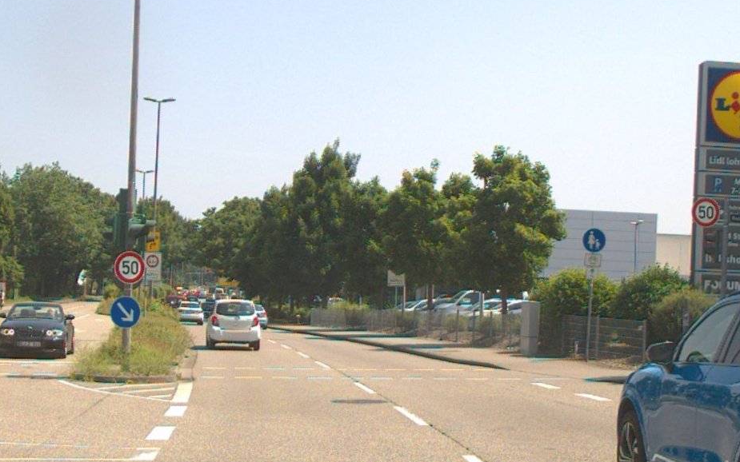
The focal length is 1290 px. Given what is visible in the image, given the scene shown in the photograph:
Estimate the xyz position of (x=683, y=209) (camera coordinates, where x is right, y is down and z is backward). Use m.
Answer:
(6.53, -0.43, -27.35)

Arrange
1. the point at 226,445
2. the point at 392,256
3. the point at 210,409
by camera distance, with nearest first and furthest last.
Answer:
the point at 226,445, the point at 210,409, the point at 392,256

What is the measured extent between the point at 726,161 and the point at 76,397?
21366 mm

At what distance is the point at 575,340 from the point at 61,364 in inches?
560

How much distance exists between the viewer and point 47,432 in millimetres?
14382

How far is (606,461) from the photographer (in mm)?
12179

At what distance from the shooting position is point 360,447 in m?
13.2

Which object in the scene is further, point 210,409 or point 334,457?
point 210,409

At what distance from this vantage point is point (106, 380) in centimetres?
2353

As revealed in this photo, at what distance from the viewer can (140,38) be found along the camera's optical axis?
24957 millimetres

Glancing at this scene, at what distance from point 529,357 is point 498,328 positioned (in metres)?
12.8

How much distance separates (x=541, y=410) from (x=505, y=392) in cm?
348

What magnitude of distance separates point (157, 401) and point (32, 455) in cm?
665

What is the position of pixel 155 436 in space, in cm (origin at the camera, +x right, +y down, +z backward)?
(-235, 215, -1400)

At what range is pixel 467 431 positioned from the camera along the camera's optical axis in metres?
14.8

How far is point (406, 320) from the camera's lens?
6031 centimetres

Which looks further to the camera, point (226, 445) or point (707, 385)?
point (226, 445)

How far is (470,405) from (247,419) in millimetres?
3710

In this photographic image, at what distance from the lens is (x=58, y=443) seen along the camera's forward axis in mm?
13229

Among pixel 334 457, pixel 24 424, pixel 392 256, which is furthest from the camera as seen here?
pixel 392 256

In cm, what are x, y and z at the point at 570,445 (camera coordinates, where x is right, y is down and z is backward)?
(209, 214, -1354)

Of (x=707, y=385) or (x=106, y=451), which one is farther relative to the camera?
(x=106, y=451)

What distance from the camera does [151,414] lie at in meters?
16.7
